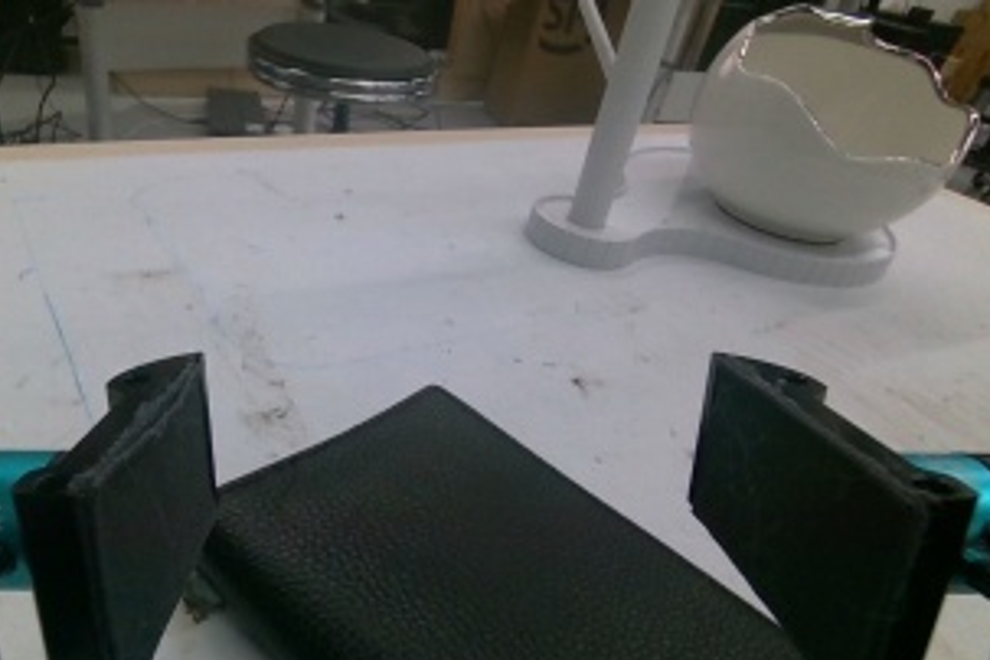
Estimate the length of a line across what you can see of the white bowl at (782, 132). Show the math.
Actual span: about 12.7 cm
Edges: (713, 63), (924, 199)
Span in pixels = sqrt((924 - 713)^2 + (199 - 63)^2) = 251 px
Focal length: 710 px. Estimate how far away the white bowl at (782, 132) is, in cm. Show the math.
Depth = focal length * actual span / span in pixels = 710 * 12.7 / 251 = 35.9 cm
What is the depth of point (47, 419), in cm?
21.7
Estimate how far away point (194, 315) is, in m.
0.27
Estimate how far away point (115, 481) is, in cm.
7.4
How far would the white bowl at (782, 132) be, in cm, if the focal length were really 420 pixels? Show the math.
Depth = focal length * actual span / span in pixels = 420 * 12.7 / 251 = 21.3 cm
